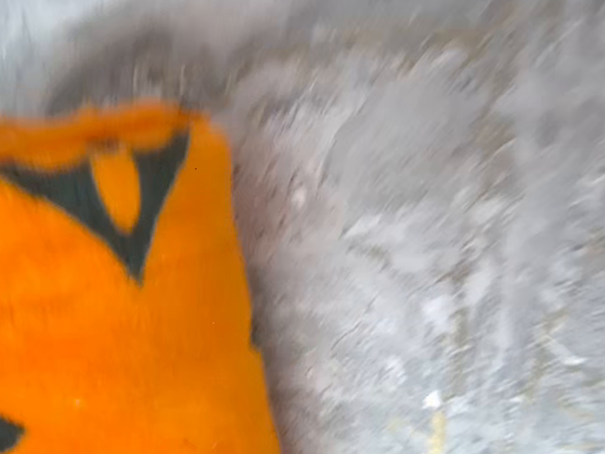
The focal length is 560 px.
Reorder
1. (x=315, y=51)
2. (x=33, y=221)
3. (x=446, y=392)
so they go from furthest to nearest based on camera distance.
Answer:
(x=315, y=51) → (x=446, y=392) → (x=33, y=221)

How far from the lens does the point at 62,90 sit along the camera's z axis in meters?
0.268

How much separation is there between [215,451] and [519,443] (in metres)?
0.105

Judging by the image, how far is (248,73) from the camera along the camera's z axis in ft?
0.756

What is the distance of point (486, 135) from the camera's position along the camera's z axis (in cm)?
19.3

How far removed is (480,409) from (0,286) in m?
0.162

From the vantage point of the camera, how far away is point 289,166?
222 mm

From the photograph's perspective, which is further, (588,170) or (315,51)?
(315,51)

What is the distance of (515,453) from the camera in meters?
0.183

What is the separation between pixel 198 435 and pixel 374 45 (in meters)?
0.141

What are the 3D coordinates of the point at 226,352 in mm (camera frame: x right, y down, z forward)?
(-26, 40, 184)

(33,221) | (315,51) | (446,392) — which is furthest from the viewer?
(315,51)

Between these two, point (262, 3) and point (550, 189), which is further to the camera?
point (262, 3)

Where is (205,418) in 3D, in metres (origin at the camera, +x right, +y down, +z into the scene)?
(-0.032, 0.059, 0.176)

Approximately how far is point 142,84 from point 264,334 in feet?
0.369

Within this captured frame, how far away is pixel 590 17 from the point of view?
18.3 centimetres

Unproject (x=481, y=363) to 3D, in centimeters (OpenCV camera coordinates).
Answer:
(6.3, 4.5, 18.9)

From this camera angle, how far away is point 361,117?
0.691ft

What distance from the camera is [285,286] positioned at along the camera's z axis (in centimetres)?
22.0

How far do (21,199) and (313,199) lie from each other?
99mm

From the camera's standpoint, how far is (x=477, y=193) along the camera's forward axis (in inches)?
7.62

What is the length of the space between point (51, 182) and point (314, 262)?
0.094 m

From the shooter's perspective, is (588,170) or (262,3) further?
(262,3)
